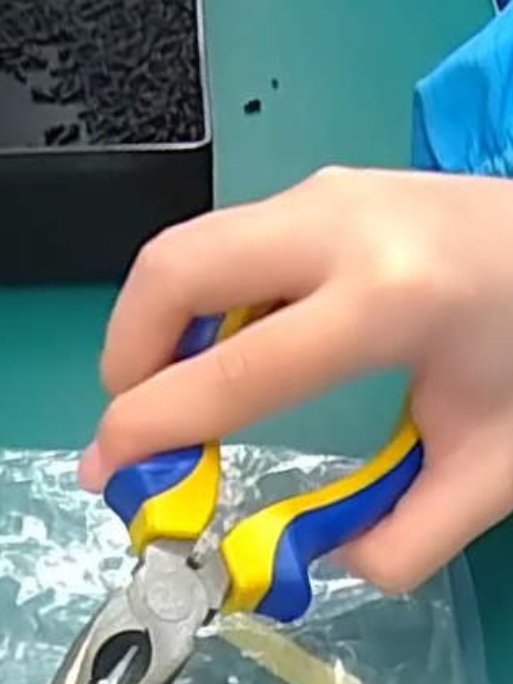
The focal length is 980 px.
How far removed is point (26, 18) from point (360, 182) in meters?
0.291

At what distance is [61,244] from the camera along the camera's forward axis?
1.134 ft

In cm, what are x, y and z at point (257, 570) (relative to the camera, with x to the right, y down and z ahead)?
(0.0, 4.6, 19.5)

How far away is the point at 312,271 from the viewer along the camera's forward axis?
0.206 metres

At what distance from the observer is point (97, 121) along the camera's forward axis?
417mm

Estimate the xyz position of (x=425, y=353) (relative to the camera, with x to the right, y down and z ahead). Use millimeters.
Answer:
(34, 3, 201)

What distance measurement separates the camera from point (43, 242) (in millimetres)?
345

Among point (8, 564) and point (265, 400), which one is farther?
point (8, 564)

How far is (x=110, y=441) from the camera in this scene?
7.98 inches

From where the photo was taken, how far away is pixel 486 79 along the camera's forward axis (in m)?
0.250

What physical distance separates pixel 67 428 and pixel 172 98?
0.143 metres

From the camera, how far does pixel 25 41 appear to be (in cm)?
46.2

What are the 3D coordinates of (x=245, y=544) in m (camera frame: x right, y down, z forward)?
(-0.002, 0.042, 0.198)

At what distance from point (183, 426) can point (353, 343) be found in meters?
0.038

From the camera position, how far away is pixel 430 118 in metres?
0.271

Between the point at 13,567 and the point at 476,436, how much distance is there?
137 millimetres

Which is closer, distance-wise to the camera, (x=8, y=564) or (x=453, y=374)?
(x=453, y=374)

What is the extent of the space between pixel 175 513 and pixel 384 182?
0.095 m

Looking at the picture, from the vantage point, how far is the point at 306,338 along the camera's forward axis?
0.198 m

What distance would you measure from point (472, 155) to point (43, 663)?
0.173m
